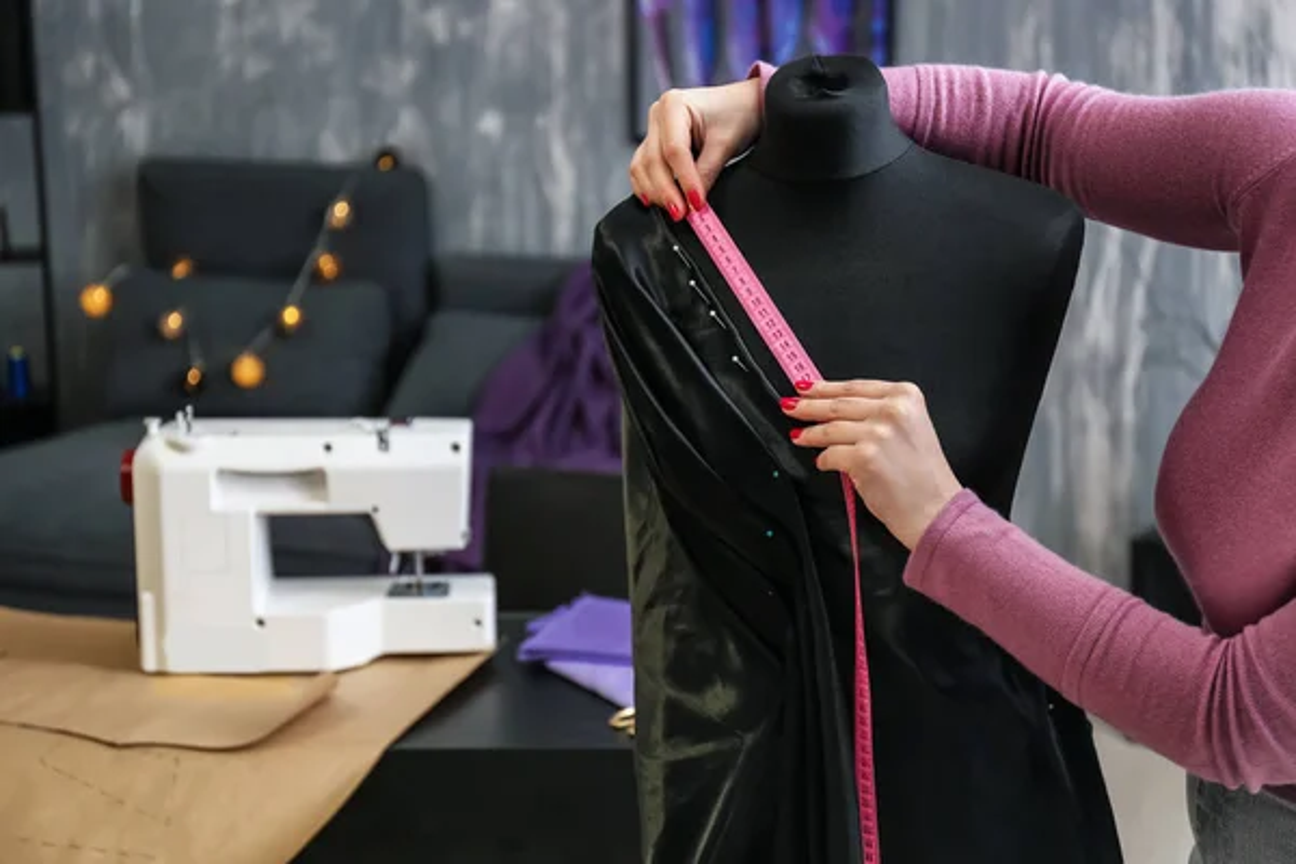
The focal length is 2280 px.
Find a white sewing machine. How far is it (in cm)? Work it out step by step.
Position in the image: (299, 478)
Edge pixels: (139, 543), (467, 538)
Apparent size = √((467 - 139)² + (543 - 538)²) = 328 px
Physical size ≈ 35.0 cm
Depth = focal length × physical size / apparent size = 2280 × 35.0 / 328 = 243.3 cm
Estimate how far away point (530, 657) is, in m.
2.45
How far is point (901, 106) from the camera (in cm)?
203.8
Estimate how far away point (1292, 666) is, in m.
1.83
